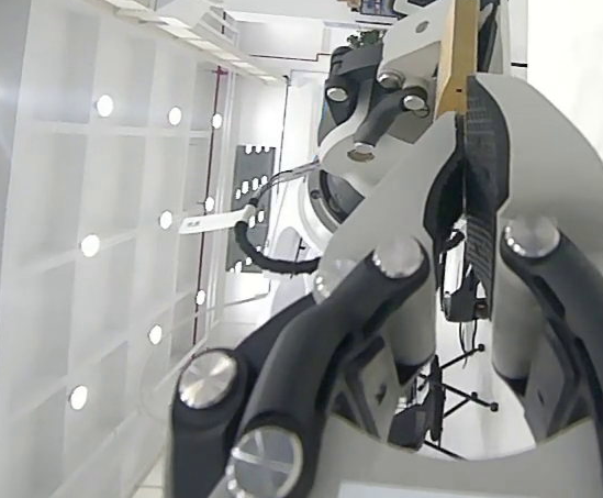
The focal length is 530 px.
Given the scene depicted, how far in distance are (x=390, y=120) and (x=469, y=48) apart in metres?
0.054

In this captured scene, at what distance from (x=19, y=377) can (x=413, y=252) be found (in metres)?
4.910

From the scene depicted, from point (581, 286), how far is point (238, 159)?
634.5 cm

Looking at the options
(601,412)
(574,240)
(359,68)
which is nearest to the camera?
(601,412)

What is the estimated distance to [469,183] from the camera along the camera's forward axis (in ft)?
0.356

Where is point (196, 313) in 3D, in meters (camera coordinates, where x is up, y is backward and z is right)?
(-0.682, -6.573, -1.106)

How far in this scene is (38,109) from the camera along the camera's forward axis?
408.6 cm

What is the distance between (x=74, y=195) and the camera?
4601 mm

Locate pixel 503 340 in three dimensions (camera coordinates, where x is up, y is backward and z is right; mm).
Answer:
(-16, -92, 35)

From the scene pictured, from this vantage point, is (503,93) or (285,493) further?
(503,93)

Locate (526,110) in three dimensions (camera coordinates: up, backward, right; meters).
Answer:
(0.026, -0.097, 0.045)

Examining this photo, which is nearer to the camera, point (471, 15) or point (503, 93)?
point (503, 93)

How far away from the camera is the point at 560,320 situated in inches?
2.98

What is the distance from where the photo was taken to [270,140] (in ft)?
20.233

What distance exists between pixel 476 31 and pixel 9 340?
4712mm

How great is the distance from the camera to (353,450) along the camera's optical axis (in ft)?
0.236

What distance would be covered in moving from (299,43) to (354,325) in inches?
235.04

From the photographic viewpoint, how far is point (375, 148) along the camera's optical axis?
8.31 inches

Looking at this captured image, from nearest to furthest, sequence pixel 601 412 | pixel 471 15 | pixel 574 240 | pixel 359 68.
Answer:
pixel 601 412
pixel 574 240
pixel 471 15
pixel 359 68

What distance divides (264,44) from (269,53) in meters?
0.114

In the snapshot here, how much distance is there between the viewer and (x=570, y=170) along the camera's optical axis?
8.9 centimetres

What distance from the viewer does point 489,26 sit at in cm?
15.2
